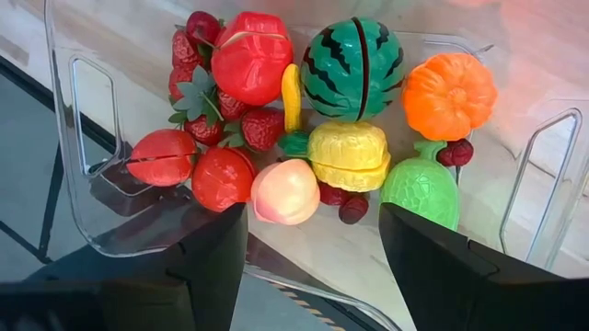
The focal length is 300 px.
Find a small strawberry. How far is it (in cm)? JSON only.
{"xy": [455, 155], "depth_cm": 19.0}
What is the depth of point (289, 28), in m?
0.22
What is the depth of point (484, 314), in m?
0.06
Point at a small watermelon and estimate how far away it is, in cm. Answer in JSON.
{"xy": [352, 68], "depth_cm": 16.1}
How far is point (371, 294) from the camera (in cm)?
26.0
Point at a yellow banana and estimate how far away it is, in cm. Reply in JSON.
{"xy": [291, 86], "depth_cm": 19.1}
